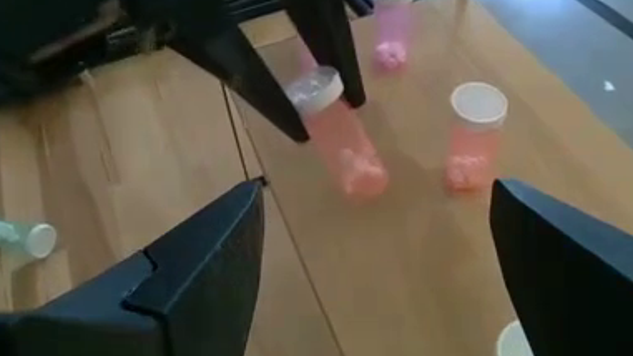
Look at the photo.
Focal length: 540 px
**Would a 30 cm advance of the TCP along its approach vector fall short of the pink bottle at pixel (341, 133)? Answer yes or no.**
No.

**Is the gripper's aim off the pink bottle at pixel (341, 133) by no more than 2.3 cm? Answer yes or no.**
No.

